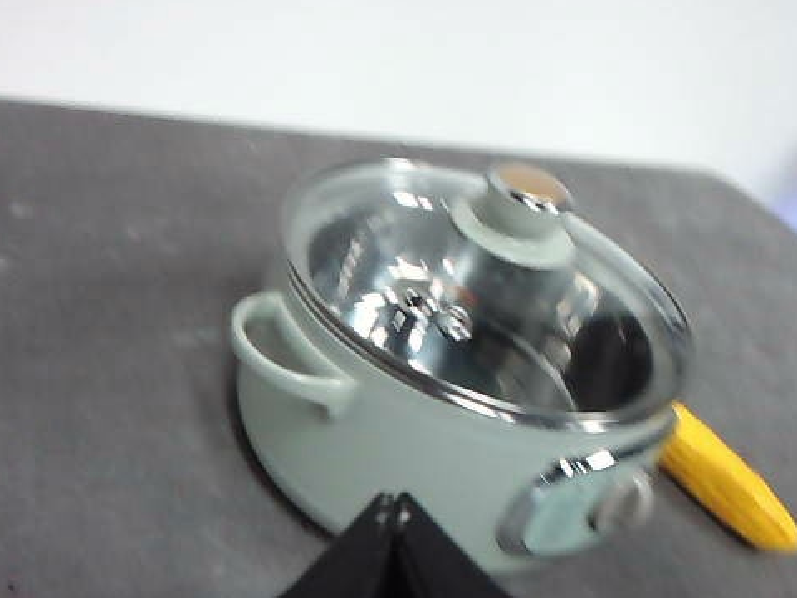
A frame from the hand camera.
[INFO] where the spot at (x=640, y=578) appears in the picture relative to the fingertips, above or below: below
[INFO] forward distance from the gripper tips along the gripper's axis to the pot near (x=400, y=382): 8 inches
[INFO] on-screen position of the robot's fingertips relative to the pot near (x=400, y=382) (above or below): below
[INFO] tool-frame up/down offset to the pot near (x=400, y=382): down by 2 inches
